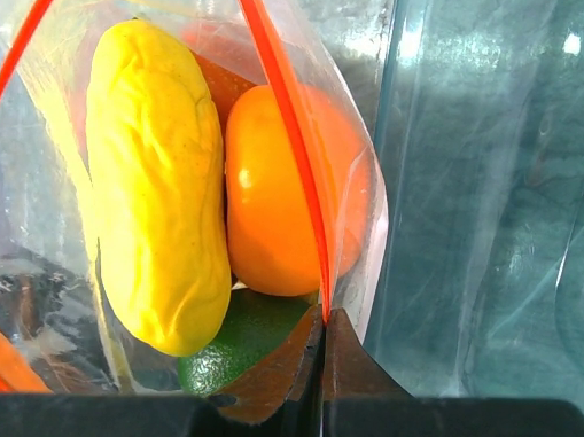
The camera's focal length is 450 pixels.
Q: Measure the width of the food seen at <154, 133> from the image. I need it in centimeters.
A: 4.2
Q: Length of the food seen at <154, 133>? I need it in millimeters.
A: 118
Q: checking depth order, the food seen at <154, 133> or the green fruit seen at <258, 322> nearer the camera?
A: food
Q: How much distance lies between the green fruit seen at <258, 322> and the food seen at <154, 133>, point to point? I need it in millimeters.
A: 75
